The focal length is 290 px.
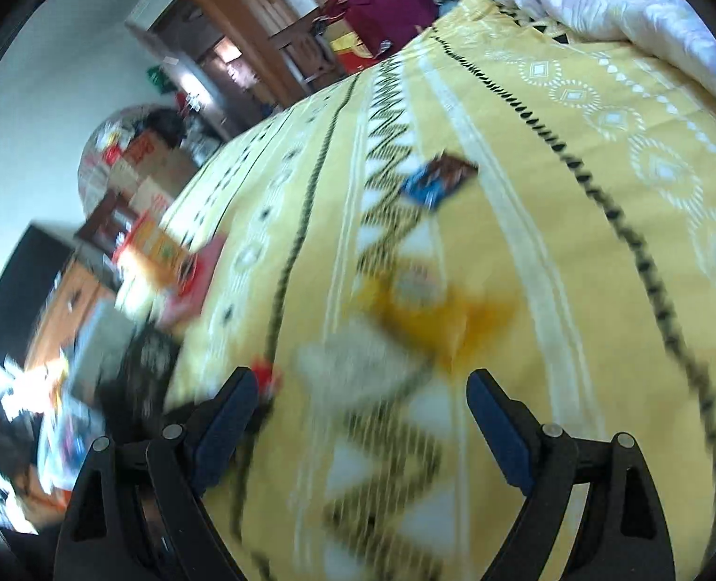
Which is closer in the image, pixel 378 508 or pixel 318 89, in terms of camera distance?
pixel 378 508

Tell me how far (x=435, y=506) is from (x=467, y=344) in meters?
0.102

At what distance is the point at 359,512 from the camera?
13.4cm

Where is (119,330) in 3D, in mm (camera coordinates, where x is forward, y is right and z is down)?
(299, -335, 55)

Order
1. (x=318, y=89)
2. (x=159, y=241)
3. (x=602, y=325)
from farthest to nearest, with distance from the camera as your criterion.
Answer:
(x=318, y=89) → (x=159, y=241) → (x=602, y=325)

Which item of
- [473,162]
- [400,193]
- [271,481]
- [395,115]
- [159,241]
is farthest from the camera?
[395,115]

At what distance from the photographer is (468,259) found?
213 mm

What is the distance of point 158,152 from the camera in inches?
56.77

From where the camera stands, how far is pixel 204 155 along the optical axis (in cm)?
175.3

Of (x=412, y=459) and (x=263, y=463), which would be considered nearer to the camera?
(x=412, y=459)

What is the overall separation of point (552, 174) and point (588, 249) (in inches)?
3.75

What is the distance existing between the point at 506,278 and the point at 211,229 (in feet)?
1.882

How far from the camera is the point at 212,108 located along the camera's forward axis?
5.959 feet

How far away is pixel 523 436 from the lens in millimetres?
65

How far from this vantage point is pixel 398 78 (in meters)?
0.593

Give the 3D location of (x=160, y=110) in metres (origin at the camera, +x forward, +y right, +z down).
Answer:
(1.605, -1.641, -1.489)

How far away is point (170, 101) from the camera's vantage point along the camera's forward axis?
184.8 centimetres

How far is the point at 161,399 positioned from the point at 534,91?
2.255 feet

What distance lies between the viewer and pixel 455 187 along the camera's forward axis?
0.268 metres

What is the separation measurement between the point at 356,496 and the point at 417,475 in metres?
0.040

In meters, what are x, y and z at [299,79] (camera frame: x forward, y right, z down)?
(1.545, -0.403, -1.434)

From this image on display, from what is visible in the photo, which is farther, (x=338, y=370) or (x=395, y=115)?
(x=395, y=115)

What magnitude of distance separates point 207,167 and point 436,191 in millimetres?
1214
